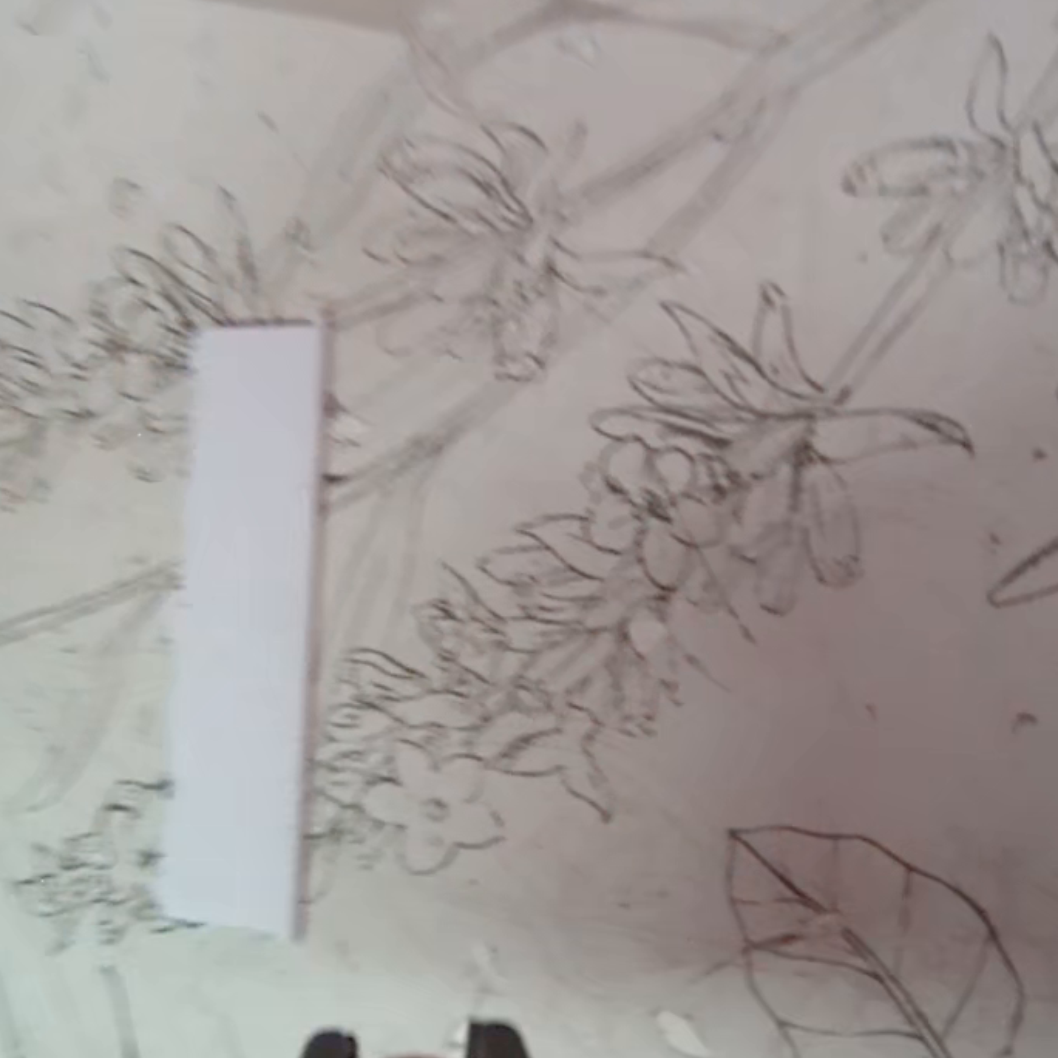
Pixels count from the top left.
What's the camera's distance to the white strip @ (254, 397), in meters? 0.183 m
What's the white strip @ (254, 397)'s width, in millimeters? 26 mm
